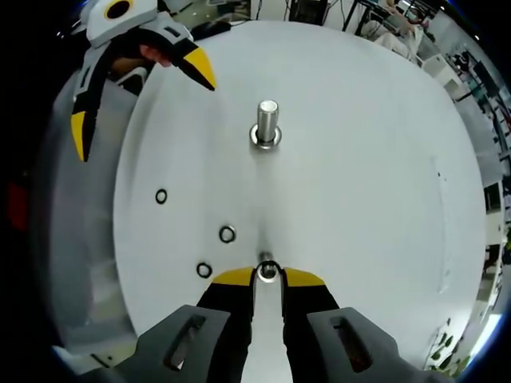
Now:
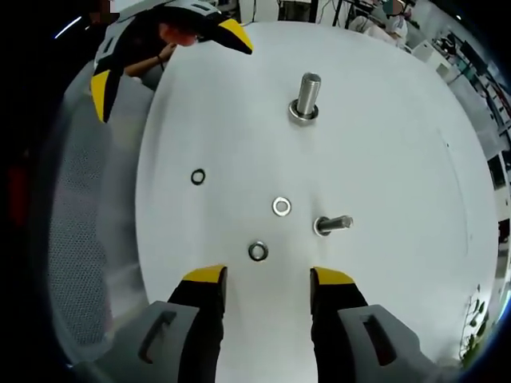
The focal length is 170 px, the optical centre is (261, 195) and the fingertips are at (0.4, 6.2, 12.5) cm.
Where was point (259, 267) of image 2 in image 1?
[206, 282]
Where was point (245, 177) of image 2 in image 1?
[199, 202]
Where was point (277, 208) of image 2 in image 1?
[223, 235]
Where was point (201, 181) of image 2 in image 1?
[163, 201]
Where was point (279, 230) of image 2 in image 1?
[223, 256]
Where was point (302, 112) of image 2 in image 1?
[262, 139]
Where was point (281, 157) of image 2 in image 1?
[234, 185]
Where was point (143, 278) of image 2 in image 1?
[117, 274]
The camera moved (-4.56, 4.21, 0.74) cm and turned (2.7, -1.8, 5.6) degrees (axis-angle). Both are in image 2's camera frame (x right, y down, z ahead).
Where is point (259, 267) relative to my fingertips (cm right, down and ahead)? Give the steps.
In image 1: (206, 282)
Lens distortion: too large to triangulate
Estimated depth ~ 15.3 cm
Right of the camera ~ -0.3 cm
Down from the camera ~ 7.0 cm
From the fingertips = (right, down, depth) - fingertips = (-0.3, 7.0, 15.3) - (0.4, 6.2, 12.5) = (-0.7, 0.8, 2.8) cm
If I closed now, would that point be between the fingertips? no
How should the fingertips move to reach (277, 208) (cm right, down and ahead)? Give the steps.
In image 1: (223, 235)
Lens distortion: small
With the camera's turn undone = (223, 235) rotated by (-2.7, 1.8, -5.6) degrees = (233, 247)
Parallax in x = 233 - 277 = -44 px
Pixels from centre = 233 - 261 = -28 px
Depth = (focal length * move right - pixels from centre * move ahead) / parallax = (170 * (-4.56) - (-28) * 0.74) / (-44) = (-775.2 - (-20.72)) / (-44) = -754.48 / (-44) = 17.1 cm
Right of the camera = (x - centre x) * depth / focal length = (277 - 261) * 17.1 / 170 = 1.6 cm
Down from the camera = (y - centre y) * depth / focal length = (208 - 195) * 17.1 / 170 = 1.3 cm
From the fingertips = (right, down, depth) - fingertips = (1.6, 1.3, 17.1) - (0.4, 6.2, 12.5) = (1.2, -4.9, 4.6) cm
If I closed now, would that point be between the fingertips? no
